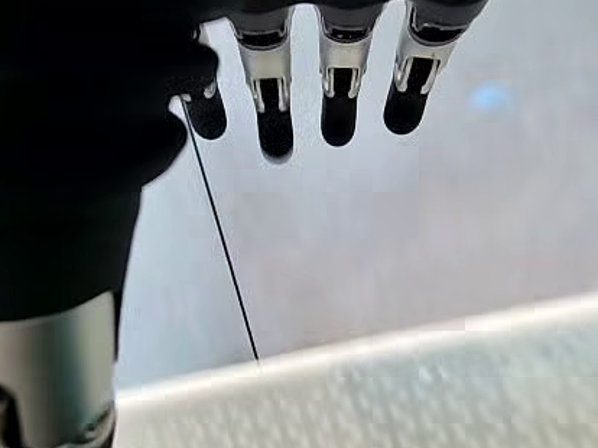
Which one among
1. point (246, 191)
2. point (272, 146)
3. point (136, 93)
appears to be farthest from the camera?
point (246, 191)

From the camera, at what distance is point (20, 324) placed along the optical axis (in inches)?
2.84

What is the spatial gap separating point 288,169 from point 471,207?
0.750 feet

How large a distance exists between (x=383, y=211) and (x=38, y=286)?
493 mm

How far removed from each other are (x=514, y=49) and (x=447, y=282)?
0.253 meters

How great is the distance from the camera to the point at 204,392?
28.1 centimetres

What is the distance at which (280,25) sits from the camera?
120mm

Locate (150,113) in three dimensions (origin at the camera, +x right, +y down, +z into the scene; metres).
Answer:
(-0.019, -0.014, 0.059)

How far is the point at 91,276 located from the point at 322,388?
22.1cm

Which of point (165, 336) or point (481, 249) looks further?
point (165, 336)

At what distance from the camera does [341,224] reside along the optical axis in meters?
0.567

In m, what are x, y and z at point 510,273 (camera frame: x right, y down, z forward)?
(0.228, 0.054, 0.488)

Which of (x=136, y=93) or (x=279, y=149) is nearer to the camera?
(x=136, y=93)

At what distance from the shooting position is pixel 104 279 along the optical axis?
7.8cm

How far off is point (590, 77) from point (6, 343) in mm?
515

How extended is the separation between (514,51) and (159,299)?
578 mm

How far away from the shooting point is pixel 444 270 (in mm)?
519

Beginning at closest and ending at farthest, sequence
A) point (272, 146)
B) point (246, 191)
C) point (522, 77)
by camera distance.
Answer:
point (272, 146), point (522, 77), point (246, 191)

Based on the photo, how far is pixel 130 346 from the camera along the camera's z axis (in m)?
0.751

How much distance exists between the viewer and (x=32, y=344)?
2.95 inches

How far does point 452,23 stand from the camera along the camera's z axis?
0.328 ft

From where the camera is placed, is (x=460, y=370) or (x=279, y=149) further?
(x=460, y=370)

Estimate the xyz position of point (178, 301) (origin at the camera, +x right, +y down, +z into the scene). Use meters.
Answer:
(-0.184, 0.118, 0.694)
